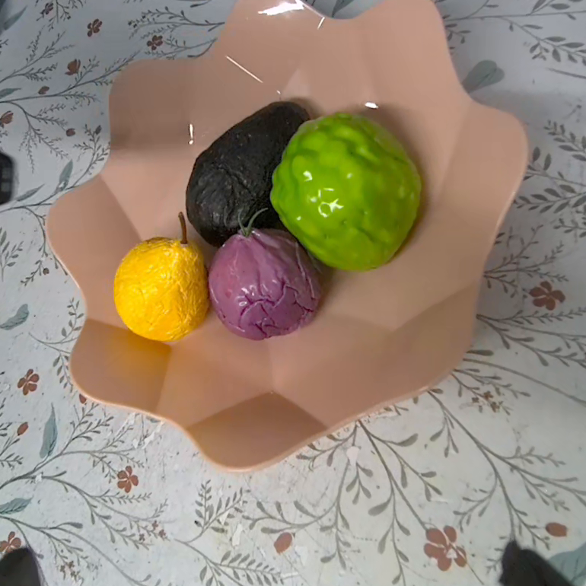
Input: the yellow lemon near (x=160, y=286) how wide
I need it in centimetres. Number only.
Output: 5.2
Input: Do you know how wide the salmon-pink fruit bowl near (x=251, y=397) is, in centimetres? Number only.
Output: 23.7
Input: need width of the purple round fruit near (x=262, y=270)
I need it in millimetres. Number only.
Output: 57
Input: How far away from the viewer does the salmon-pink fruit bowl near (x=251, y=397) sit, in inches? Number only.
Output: 10.2
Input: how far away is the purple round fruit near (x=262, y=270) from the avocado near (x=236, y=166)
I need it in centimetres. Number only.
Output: 6.2
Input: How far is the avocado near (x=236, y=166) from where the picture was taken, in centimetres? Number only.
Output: 28.1
